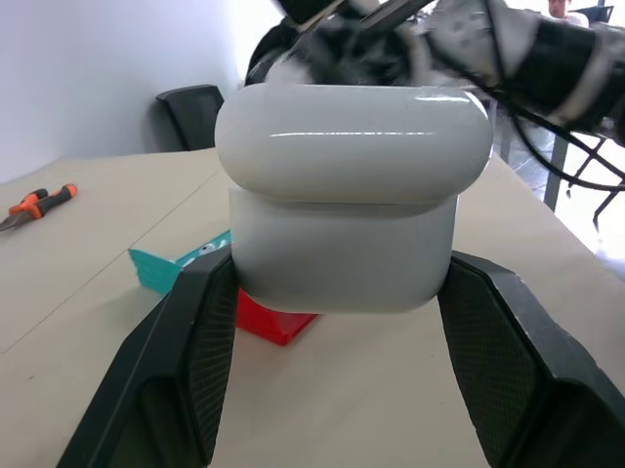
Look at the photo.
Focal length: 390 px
To fit around the case at 351,194, the fingers should spread 48 mm.
